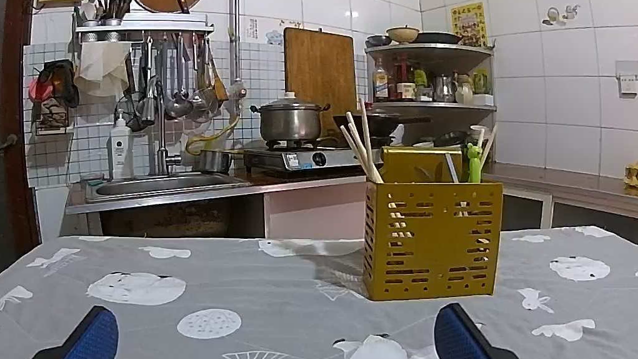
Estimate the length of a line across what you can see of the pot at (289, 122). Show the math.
Actual size ≈ 24.5 cm
Opposite edges: (260, 127), (320, 116)
Size in the image = √((320 - 260)² + (127 - 116)²) = 61 px
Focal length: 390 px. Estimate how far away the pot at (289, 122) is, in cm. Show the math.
Distance = focal length × actual size / size in the image = 390 × 24.5 / 61 = 156.6 cm
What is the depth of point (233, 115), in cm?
171.7
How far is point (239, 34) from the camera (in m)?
1.689
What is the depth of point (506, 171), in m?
1.570
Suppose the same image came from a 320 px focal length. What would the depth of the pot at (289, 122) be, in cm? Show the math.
Distance = focal length × actual size / size in the image = 320 × 24.5 / 61 = 128.5 cm
